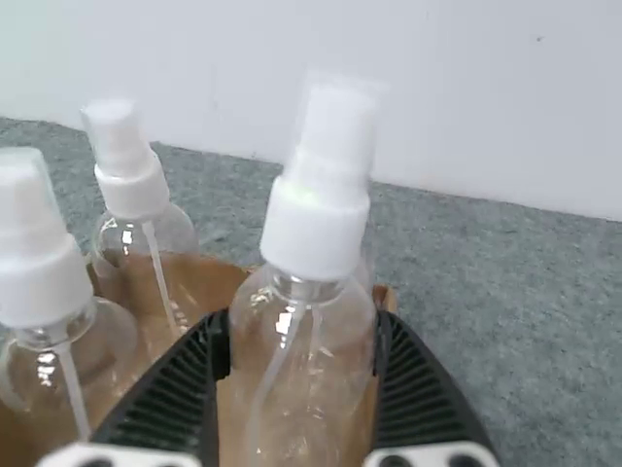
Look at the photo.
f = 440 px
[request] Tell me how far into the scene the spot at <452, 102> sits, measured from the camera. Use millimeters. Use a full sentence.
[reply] Relative to the camera, the spot at <452, 102> sits at a depth of 363 mm.
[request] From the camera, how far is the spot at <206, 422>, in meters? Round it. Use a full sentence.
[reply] In camera coordinates, the spot at <206, 422> has a depth of 0.09 m.
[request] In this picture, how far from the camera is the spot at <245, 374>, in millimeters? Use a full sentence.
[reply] The estimated depth of the spot at <245, 374> from the camera is 125 mm.
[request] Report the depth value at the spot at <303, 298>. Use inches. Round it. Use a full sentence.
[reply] In this image, the depth of the spot at <303, 298> is roughly 5 in.
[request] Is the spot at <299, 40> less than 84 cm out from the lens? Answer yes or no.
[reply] yes
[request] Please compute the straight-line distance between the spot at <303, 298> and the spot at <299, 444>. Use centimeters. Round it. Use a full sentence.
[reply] Measured in 3D, the distance from the spot at <303, 298> to the spot at <299, 444> is 6 cm.
